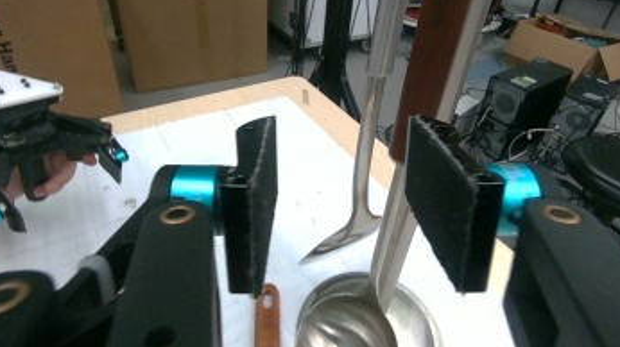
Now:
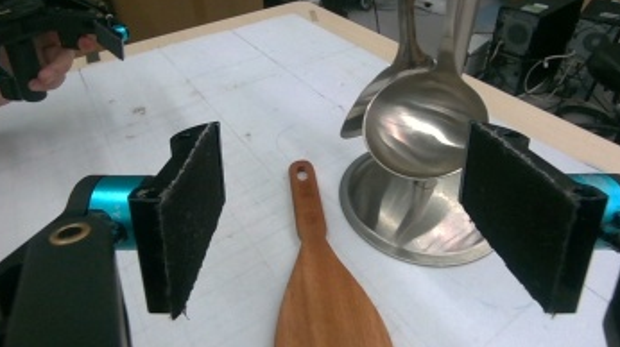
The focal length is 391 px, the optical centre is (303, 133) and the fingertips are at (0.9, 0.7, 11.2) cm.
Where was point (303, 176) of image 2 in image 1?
[268, 301]
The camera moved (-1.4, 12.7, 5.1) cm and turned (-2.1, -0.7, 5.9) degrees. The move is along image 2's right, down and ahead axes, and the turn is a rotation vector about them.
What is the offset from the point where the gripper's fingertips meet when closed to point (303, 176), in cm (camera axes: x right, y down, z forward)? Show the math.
Same point in image 1: (268, 301)
Lens distortion: small
Without the rotation = (268, 301) rotated by (2.1, 0.7, -5.9) degrees = (290, 287)
Shift in y = 287 − 176 = 111 px
Pixels from centre = 287 − 133 = 154 px
Depth = (focal length × move down − pixels from centre × move ahead) / shift = (391 × 12.7 − 154 × 5.1) / 111 = (4965.7 − 785.4) / 111 = 4180.3 / 111 = 37.7 cm
Right of the camera = (x − centre x) × depth / focal length = (303 − 303) × 37.7 / 391 = 0.0 cm
Down from the camera = (y − centre y) × depth / focal length = (176 − 133) × 37.7 / 391 = 4.1 cm
From the fingertips = (right, down, depth) − fingertips = (0.0, 4.1, 37.7) − (0.9, 0.7, 11.2) = (-0.9, 3.4, 26.5) cm
Would the fingertips close on that exact spot? no
